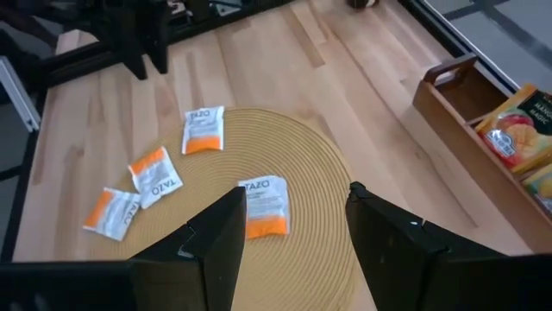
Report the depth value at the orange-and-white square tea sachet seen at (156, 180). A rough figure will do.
41 cm or so.
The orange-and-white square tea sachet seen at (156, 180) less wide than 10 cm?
yes
